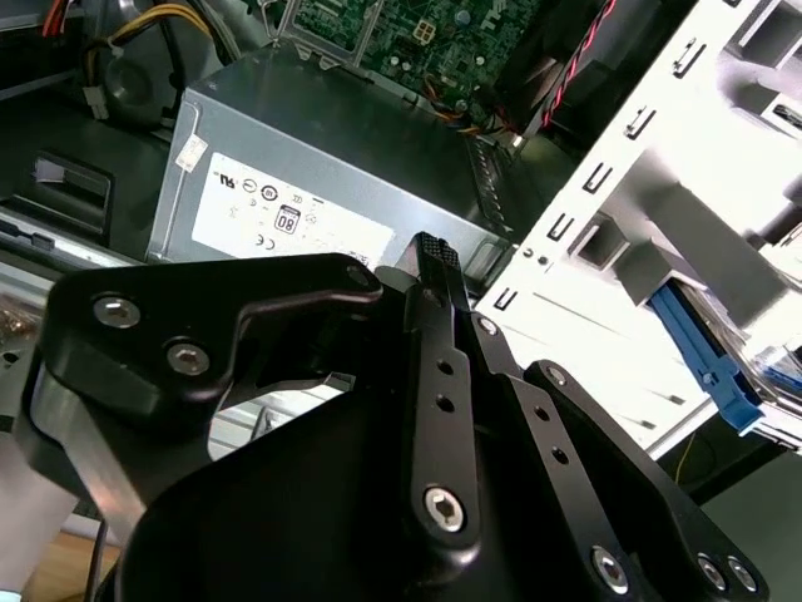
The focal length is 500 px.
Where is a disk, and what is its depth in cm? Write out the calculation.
Location: (704, 361)
Edges: (691, 369), (722, 346)
Apparent span = √((722 − 691)² + (369 − 346)²) = 39 px
Real span ≈ 2.2 cm
Depth = focal length × real span / apparent span = 500 × 2.2 / 39 = 28.2 cm
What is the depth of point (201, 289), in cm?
8.6
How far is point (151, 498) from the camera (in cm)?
6.3
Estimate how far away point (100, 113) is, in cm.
31.9
